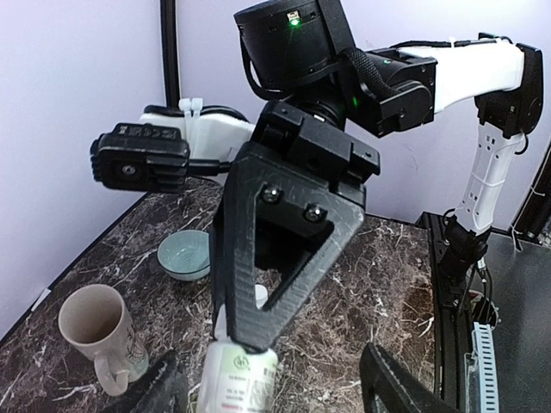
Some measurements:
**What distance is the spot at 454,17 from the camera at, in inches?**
Around 17.3 in.

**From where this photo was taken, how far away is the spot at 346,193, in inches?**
About 5.4 in.

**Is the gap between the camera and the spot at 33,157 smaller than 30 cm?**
No

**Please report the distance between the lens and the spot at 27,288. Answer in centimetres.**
Estimated at 43.3 cm.

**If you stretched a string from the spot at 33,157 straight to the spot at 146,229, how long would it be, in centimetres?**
Approximately 29.9 cm.

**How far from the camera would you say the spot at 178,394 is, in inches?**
Somewhere near 2.9 in.

